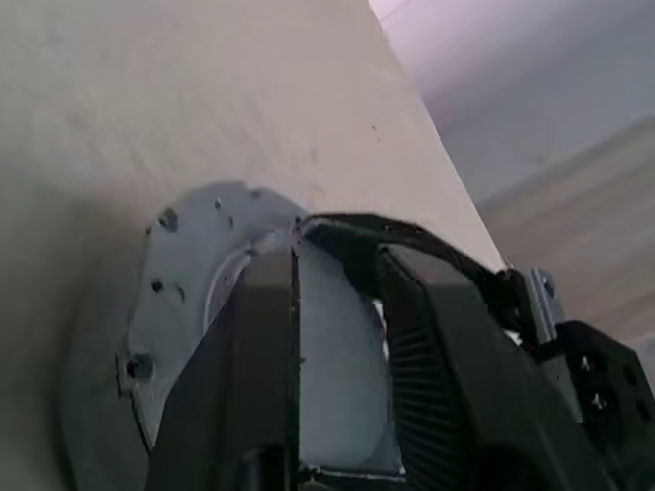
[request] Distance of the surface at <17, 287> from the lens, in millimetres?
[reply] 111 mm.
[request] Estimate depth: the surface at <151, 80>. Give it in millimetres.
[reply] 191 mm.
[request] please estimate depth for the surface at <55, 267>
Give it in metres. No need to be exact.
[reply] 0.12 m.
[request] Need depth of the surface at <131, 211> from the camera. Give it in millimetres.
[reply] 150 mm.
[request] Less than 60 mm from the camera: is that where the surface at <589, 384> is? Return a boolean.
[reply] False
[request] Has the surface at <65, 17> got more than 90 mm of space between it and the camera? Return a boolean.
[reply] True
